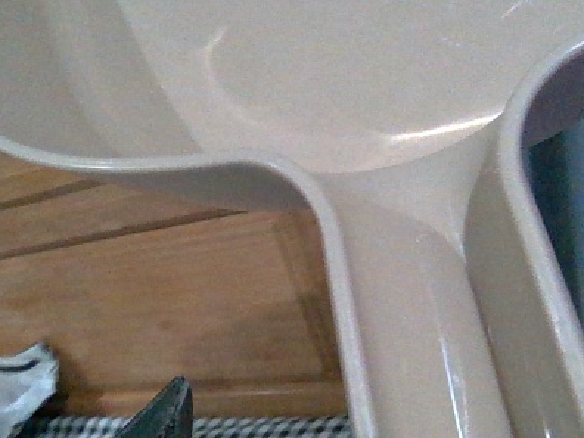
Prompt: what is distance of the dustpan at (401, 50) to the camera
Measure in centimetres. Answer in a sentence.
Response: In camera coordinates, the dustpan at (401, 50) has a depth of 17.9 cm.

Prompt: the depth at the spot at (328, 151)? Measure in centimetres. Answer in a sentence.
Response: From the viewpoint of this photo, the spot at (328, 151) is 17.8 cm away.

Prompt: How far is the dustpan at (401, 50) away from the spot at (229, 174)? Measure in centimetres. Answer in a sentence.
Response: The segment joining the dustpan at (401, 50) and the spot at (229, 174) has a length of 9.7 cm.

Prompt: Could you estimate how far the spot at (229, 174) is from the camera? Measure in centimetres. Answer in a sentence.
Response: The camera is separated from the spot at (229, 174) by 10.2 cm.

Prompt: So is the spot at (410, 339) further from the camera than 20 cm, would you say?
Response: no

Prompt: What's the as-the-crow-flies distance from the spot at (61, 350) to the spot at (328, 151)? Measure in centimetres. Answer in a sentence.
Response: The vector from the spot at (61, 350) to the spot at (328, 151) has a length of 69.8 cm.

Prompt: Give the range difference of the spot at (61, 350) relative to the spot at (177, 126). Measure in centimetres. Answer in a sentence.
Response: Depth-wise, the spot at (61, 350) exceeds the spot at (177, 126) by 56.9 cm.

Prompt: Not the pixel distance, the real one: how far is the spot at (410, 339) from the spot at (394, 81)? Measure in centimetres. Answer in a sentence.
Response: The 3D distance between the spot at (410, 339) and the spot at (394, 81) comes to 10.5 cm.

